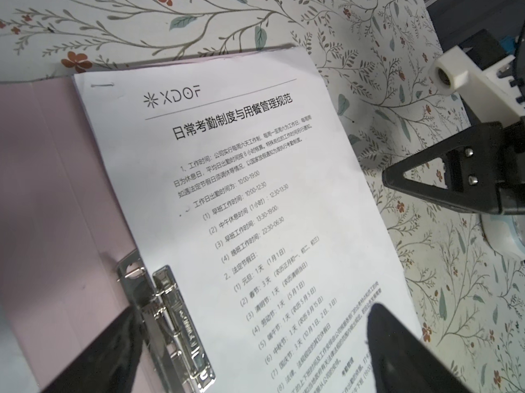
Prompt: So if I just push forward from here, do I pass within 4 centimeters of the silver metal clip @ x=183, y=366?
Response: nope

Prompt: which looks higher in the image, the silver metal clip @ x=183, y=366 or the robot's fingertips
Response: The robot's fingertips are higher in the image.

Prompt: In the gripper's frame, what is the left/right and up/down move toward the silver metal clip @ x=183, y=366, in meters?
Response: It's 0.038 meters to the left and 0.078 meters down in the gripper's frame.

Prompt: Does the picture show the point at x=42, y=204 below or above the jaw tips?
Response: The point at x=42, y=204 appears above the jaw tips in the picture.

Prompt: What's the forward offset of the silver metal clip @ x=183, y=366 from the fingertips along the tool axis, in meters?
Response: Looks like 0.030 meters.

